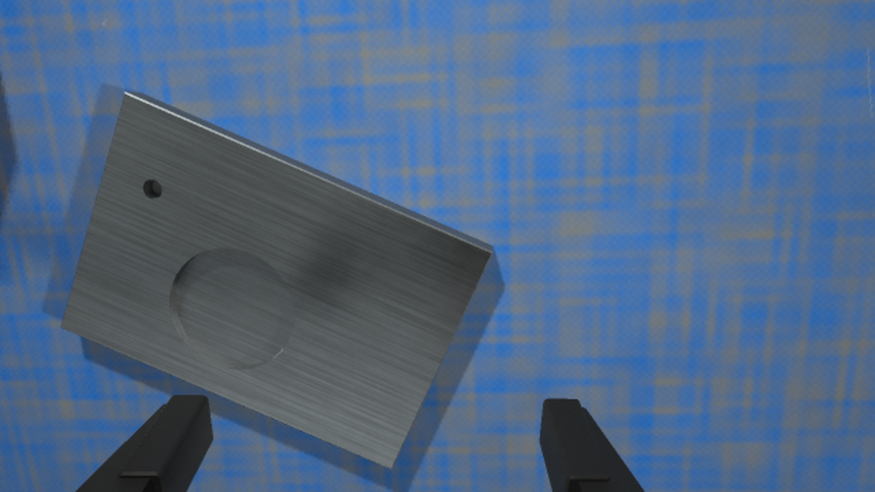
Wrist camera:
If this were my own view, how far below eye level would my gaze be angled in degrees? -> Approximately 76 deg.
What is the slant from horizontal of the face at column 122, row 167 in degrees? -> Approximately 0 deg.
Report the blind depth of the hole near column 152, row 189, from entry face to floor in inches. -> Approximately 0.2 in.
